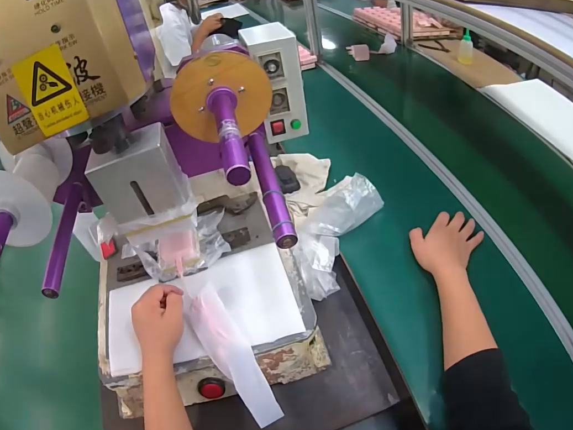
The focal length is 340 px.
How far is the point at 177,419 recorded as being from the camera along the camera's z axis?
424 mm

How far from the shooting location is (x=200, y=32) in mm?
1527

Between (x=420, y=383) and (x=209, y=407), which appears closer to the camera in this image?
(x=420, y=383)

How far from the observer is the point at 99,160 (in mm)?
426

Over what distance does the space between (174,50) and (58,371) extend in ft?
6.75

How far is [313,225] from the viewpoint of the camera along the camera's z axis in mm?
674

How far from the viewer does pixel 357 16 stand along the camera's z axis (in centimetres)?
163.1

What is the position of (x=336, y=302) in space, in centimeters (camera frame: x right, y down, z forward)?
(9.6, 16.7, 63.5)

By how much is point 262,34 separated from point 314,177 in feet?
1.13

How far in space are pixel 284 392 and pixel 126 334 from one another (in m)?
0.29

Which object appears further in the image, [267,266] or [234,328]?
[267,266]

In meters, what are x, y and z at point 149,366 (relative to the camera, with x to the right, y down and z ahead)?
(-0.202, 0.229, 0.445)

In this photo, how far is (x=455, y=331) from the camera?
456 mm

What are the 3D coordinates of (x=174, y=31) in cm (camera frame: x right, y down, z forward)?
(-52.0, -88.3, 139.8)

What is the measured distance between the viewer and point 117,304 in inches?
22.29

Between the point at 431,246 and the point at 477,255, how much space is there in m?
0.10

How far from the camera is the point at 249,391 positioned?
45.1 cm

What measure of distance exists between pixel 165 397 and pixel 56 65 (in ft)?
1.50

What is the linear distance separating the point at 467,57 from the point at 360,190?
37.74 inches

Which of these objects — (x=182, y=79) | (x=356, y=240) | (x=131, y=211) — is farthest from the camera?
(x=356, y=240)

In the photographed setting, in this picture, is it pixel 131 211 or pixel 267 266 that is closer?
pixel 131 211

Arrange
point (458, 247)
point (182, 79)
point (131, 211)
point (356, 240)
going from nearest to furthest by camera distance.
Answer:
1. point (182, 79)
2. point (131, 211)
3. point (458, 247)
4. point (356, 240)

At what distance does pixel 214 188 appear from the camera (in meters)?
0.73
